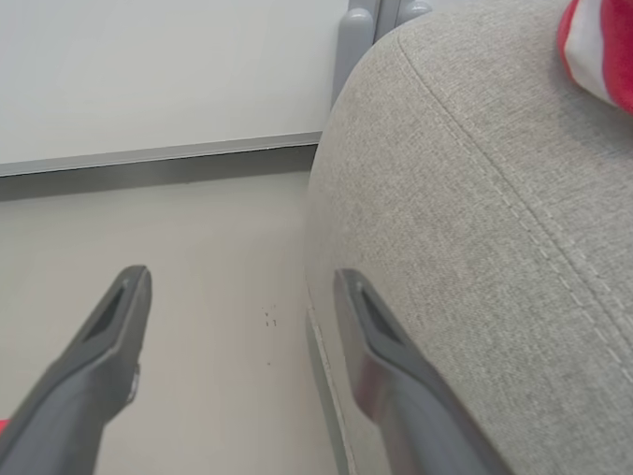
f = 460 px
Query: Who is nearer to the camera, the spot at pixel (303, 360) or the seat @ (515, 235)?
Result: seat @ (515, 235)
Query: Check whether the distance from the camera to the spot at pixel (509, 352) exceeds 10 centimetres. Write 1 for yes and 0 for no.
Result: 1
